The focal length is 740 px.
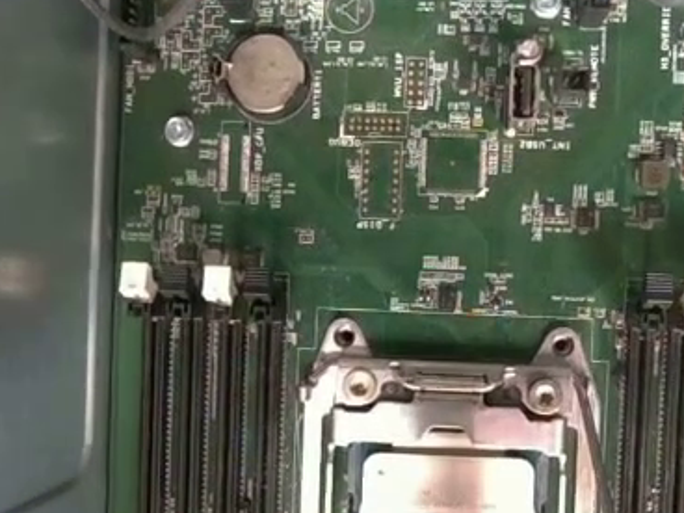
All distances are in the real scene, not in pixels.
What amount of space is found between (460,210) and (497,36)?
0.046 meters

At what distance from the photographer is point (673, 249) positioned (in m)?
0.182

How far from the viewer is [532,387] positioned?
17.7 cm

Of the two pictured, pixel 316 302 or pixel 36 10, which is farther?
pixel 316 302

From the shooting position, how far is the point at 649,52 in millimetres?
185

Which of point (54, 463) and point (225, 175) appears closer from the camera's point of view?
point (54, 463)

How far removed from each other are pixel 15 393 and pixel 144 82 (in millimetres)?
88

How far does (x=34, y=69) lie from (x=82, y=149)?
26mm

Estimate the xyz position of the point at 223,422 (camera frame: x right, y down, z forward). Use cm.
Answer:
(-3.0, 4.3, 19.3)

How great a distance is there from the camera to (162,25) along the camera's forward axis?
0.187 meters

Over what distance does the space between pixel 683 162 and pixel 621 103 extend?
0.85 inches

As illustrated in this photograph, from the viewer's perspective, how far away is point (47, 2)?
174 mm

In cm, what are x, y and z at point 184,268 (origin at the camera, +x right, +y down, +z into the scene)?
(-3.7, 0.3, 18.1)

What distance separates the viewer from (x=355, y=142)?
0.195m

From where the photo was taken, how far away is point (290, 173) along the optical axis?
0.645 feet

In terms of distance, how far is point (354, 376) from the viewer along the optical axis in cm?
18.5

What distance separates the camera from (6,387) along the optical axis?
0.522 feet

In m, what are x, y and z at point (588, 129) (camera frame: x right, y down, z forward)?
(0.063, -0.033, 0.186)

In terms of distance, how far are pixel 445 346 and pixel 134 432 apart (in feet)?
0.279

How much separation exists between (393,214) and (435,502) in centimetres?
7.4

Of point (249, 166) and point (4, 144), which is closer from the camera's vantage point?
point (4, 144)
